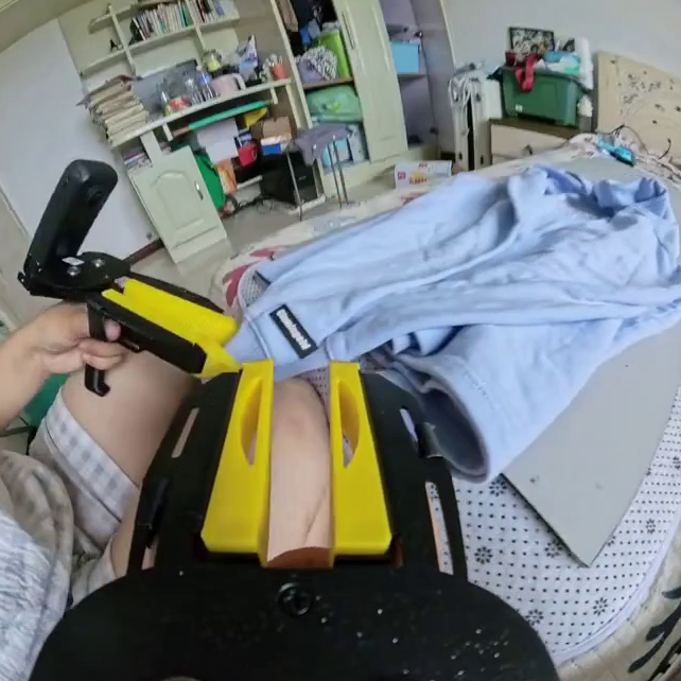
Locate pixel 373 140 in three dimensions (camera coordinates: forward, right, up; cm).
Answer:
(230.9, 33.9, 173.0)

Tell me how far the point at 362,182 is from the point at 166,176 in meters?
1.62

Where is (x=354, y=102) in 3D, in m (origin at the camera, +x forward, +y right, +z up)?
(2.038, 0.186, 1.939)

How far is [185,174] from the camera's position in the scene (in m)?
1.70

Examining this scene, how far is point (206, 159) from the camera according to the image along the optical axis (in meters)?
1.91

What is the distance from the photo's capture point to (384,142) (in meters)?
2.37

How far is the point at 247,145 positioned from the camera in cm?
210.3

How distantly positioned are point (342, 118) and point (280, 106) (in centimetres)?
50.0

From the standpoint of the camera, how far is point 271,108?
1959 millimetres

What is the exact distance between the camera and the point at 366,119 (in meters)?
2.15

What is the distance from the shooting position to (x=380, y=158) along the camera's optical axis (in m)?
2.44

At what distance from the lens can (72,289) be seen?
0.15m

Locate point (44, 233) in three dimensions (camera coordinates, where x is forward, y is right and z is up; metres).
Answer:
(0.137, -0.204, 0.083)

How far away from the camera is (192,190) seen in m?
1.79

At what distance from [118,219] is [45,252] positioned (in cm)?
273.9
